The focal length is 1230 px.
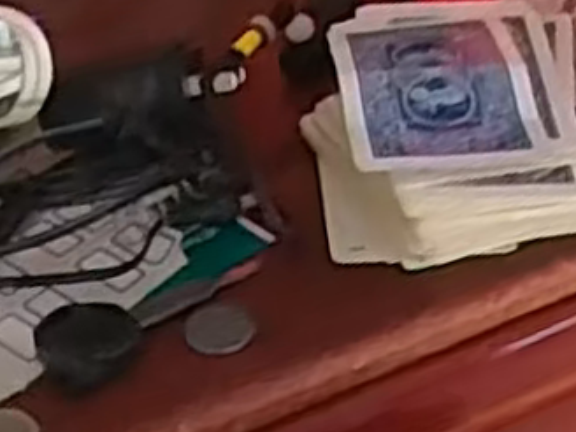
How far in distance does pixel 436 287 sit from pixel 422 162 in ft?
0.12

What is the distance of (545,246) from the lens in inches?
14.95

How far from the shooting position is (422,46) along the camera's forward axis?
1.306 ft

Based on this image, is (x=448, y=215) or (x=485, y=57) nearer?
(x=448, y=215)

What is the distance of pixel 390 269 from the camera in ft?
1.24

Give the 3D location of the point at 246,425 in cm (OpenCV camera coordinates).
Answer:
(-1.1, 5.8, 33.7)

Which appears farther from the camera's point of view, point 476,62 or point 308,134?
point 308,134

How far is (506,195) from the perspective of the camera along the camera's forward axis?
0.36 metres

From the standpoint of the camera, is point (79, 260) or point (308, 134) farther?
point (308, 134)

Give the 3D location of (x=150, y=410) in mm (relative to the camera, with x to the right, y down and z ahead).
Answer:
(-38, 53, 333)

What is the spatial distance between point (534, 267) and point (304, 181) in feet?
0.27

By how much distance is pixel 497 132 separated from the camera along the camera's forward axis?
1.209ft

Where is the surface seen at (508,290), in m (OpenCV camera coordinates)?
(0.065, 0.022, 0.372)

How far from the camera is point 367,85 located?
0.38 m

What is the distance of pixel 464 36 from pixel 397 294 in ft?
0.30

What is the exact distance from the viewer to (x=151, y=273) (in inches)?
14.84

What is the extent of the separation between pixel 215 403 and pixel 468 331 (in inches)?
3.13

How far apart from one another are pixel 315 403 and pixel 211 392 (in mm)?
30

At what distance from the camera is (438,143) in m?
0.37

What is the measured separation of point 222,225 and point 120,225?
0.106 feet

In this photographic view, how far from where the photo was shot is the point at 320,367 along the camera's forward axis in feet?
1.14
